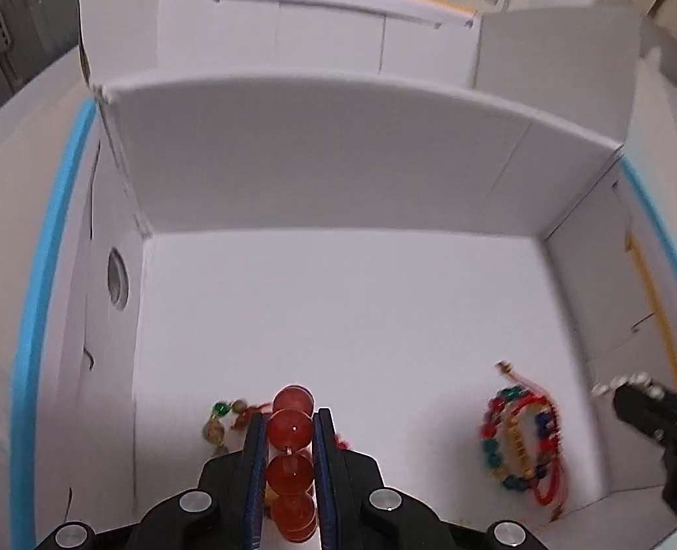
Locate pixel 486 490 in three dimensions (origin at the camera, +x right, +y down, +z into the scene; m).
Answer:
(0.096, 0.128, 0.212)

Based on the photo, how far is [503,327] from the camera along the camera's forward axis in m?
0.27

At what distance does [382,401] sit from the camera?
22.9 centimetres

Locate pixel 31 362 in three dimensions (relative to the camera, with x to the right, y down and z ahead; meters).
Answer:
(-0.092, 0.024, 0.094)

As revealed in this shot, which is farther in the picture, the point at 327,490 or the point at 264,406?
the point at 264,406

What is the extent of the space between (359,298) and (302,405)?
0.14 metres

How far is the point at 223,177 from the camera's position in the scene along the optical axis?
8.76 inches

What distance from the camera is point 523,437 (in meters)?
0.23

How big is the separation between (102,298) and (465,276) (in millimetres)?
237

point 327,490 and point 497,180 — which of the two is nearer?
point 327,490

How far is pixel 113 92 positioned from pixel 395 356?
0.705 ft

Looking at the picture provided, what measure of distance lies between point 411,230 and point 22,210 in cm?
29.6

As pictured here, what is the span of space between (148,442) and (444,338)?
19.4 centimetres

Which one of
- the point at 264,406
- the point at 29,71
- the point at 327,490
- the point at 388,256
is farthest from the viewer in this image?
the point at 29,71

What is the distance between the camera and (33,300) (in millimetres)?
101

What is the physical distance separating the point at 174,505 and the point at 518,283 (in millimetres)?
294

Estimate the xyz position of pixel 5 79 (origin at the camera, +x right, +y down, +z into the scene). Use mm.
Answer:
(-537, -364, 450)

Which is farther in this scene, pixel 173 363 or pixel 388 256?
pixel 388 256

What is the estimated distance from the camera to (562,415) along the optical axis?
0.816ft

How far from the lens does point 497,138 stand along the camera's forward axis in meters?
0.23

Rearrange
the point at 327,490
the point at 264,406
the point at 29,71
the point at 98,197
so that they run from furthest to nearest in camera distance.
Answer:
the point at 29,71 > the point at 264,406 > the point at 98,197 > the point at 327,490

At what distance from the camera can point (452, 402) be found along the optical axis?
23.7 cm

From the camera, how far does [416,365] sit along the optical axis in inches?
9.62
